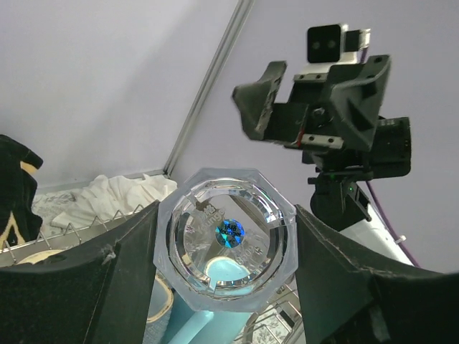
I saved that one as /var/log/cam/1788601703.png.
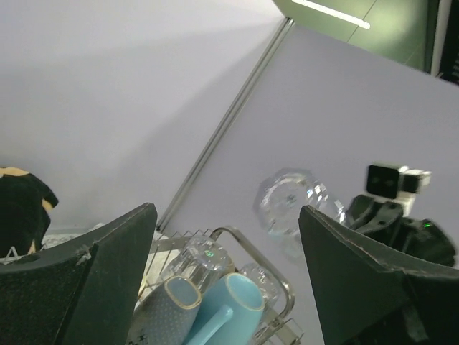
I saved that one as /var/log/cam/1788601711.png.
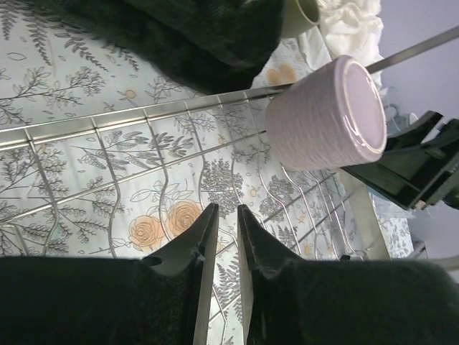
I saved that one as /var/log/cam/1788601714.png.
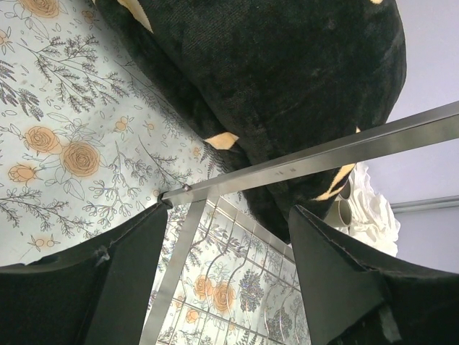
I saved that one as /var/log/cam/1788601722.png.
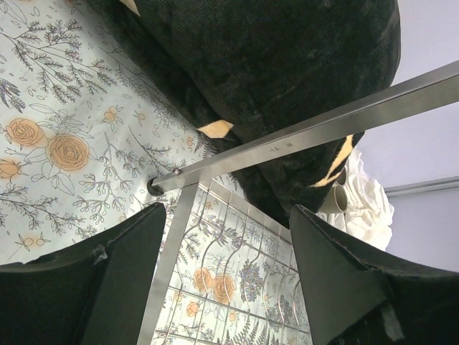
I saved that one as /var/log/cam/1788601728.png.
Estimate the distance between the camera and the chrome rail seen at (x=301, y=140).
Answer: Roughly 0.197 m.
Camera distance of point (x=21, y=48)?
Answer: Roughly 0.270 m.
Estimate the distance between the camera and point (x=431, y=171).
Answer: Roughly 0.874 m.
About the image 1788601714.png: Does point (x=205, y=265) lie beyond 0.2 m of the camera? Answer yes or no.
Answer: No.
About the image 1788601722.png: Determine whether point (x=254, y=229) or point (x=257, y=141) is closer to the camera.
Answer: Point (x=257, y=141).
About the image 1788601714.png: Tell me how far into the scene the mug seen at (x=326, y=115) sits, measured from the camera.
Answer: Roughly 0.232 m.
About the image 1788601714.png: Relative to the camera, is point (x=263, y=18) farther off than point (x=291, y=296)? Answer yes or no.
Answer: Yes.
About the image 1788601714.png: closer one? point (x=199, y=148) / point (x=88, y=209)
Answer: Point (x=88, y=209).
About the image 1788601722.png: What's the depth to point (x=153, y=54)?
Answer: Roughly 0.328 m.
